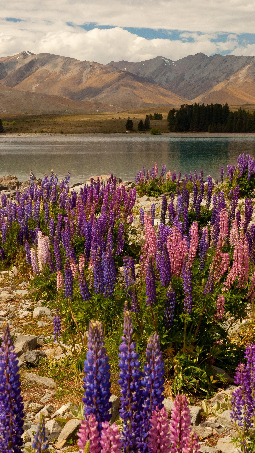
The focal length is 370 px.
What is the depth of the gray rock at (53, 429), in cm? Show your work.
Edges: (53, 419), (57, 436)
Physical size ≈ 19.4 cm
Apparent size = √((57 - 53)² + (436 - 419)²) = 17 px
Distance from the camera = focal length · physical size / apparent size = 370 · 19.4 / 17 = 422.2 cm
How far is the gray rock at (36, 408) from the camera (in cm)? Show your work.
Edges: (28, 405), (43, 407)
Physical size ≈ 16.7 cm
Apparent size = √((43 - 28)² + (407 - 405)²) = 15 px
Distance from the camera = focal length · physical size / apparent size = 370 · 16.7 / 15 = 411.9 cm
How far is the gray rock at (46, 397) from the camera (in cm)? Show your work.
Edges: (41, 403), (52, 392)
Physical size ≈ 18.7 cm
Apparent size = √((52 - 41)² + (403 - 392)²) = 16 px
Distance from the camera = focal length · physical size / apparent size = 370 · 18.7 / 16 = 432.4 cm
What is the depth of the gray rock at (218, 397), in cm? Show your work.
Edges: (213, 402), (230, 390)
Physical size ≈ 26.3 cm
Apparent size = √((230 - 213)² + (402 - 390)²) = 21 px
Distance from the camera = focal length · physical size / apparent size = 370 · 26.3 / 21 = 463.4 cm
